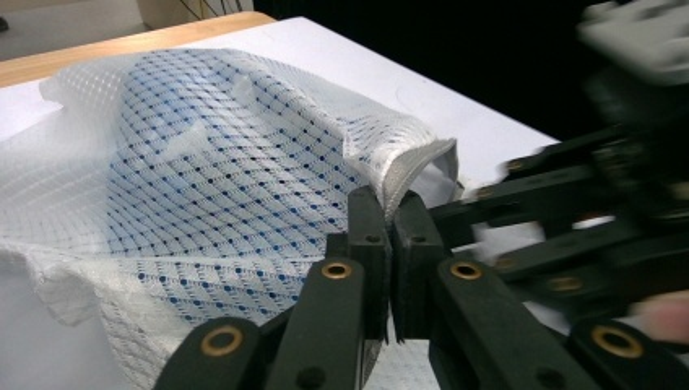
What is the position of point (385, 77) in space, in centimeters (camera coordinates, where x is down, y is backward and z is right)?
(-13.0, -38.7, 4.5)

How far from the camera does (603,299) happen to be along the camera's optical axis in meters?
0.109

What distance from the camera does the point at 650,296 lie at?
0.354 ft

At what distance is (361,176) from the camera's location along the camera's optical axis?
0.462 ft

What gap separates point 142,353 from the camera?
13.1 cm

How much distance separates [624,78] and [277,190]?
0.139 m

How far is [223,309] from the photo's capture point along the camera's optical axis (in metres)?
0.135

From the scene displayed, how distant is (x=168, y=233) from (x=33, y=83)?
0.839 feet

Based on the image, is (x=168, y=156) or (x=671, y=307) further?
(x=168, y=156)

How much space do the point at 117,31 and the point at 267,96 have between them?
1.953 meters

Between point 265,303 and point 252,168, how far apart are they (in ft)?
0.200

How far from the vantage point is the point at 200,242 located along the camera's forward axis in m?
0.164

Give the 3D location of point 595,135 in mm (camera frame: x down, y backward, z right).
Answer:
(-27, -156, 112)

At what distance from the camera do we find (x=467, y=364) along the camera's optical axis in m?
0.061

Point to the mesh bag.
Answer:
[202,163]

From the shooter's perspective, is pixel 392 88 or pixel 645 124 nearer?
pixel 645 124

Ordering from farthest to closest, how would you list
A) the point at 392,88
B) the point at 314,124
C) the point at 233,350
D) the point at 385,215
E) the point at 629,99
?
the point at 392,88 → the point at 314,124 → the point at 629,99 → the point at 385,215 → the point at 233,350

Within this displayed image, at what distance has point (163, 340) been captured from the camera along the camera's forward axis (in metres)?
0.131
